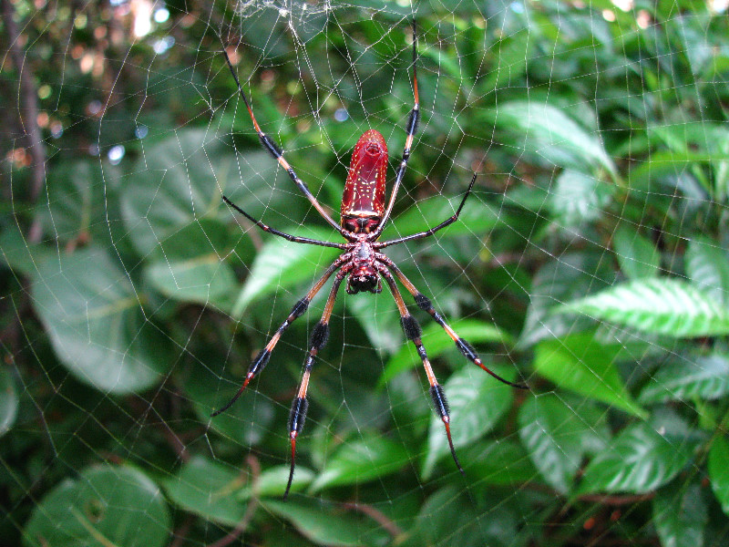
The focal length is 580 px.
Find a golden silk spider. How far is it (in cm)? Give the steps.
Position in the image: (358, 257)
Endpoints: (285, 494), (413, 24)
Size in the image = √((413 − 285)² + (494 − 24)²) = 487 px
Real size ≈ 10.5 cm
Distance from the camera = focal length × real size ÷ size in the image = 580 × 10.5 ÷ 487 = 12.5 cm
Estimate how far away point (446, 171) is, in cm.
14.5
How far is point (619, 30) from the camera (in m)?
0.134
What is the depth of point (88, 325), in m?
0.126
